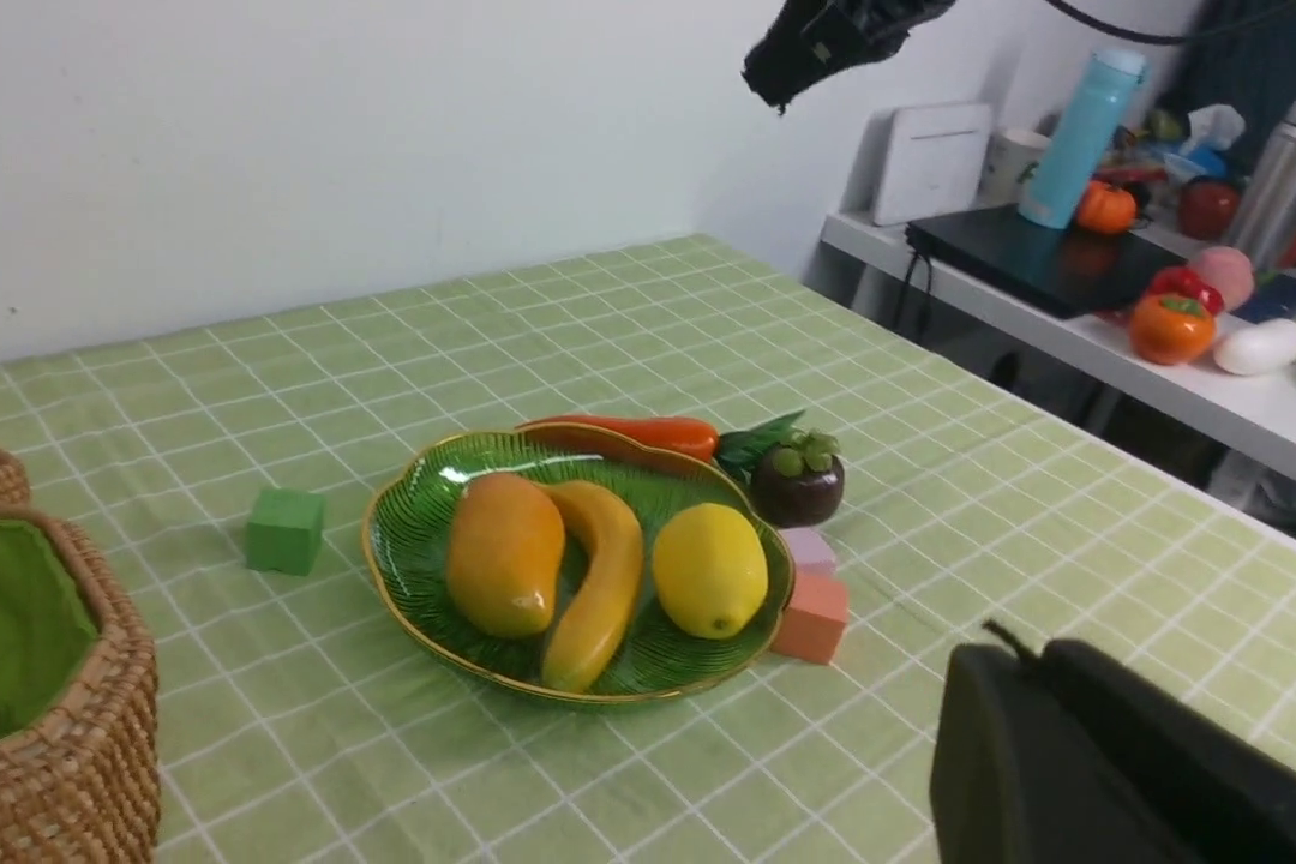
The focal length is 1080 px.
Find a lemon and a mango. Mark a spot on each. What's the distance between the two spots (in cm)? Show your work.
Lemon: at (707, 553), depth: about 59.2 cm
Mango: at (509, 529), depth: about 59.6 cm
Gap in the image plane: about 10.9 cm
Depth gap = 59.6 - 59.2 = 0.4 cm
Total distance = sqrt(gap in the image plane^2 + depth gap^2) = sqrt(10.9^2 + 0.4^2) = 10.9 cm
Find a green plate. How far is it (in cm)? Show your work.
Location: (670, 664)
Edges: (374, 498), (775, 632)
Size in the image = sqrt((775 - 374)^2 + (632 - 498)^2) = 423 px
Real size: about 23.8 cm
Depth = focal length * real size / size in the image = 1080 * 23.8 / 423 = 60.8 cm
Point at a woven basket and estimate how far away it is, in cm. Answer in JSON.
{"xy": [46, 796], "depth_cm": 35.4}
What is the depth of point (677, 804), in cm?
53.8
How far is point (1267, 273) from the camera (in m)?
1.210
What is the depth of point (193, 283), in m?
0.802
